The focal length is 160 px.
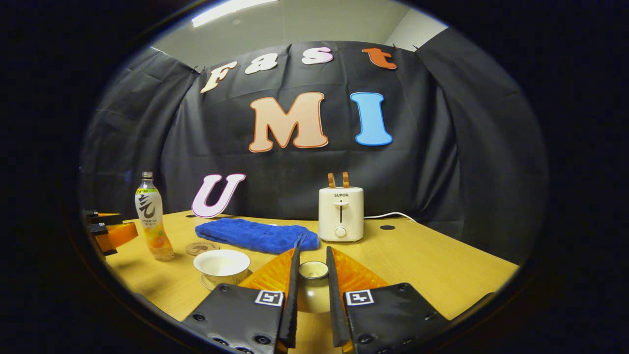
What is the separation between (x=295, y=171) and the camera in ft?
2.39

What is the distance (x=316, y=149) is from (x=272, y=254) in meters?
0.52

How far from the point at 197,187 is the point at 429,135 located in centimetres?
126.1

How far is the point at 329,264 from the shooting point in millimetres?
108

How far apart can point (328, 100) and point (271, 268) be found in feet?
2.53

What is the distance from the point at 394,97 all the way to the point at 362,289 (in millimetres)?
847

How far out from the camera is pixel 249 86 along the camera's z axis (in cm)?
71.0

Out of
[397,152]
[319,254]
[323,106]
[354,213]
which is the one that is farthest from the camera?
[323,106]

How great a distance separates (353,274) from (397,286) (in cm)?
3.6

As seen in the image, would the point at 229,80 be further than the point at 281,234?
Yes

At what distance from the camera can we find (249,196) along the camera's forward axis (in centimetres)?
76.2

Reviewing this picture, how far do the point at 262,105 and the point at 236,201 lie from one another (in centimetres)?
58.9

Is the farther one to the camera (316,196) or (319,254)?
(316,196)

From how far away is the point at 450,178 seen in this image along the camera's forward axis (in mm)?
503

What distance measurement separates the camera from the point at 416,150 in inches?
22.78

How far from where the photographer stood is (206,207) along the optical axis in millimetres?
637

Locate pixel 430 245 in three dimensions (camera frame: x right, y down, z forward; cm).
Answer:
(30.5, 19.5, 30.2)

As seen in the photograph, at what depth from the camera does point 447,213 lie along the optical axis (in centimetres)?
50.4

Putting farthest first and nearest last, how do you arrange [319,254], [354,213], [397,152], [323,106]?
[323,106] > [397,152] > [354,213] > [319,254]

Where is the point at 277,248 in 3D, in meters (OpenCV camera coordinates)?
(-0.092, 0.190, 0.349)

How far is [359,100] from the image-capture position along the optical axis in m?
0.64

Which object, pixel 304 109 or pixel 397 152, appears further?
pixel 304 109

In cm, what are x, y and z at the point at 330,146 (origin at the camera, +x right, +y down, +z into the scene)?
(6.9, -17.1, 68.5)
